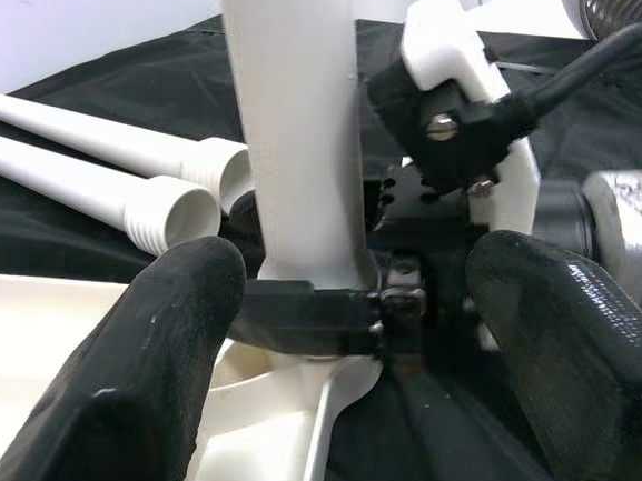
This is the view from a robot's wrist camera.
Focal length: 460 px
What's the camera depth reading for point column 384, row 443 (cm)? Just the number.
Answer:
17.6
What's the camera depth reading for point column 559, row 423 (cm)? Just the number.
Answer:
6.9
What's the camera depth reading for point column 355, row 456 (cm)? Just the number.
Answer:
17.2
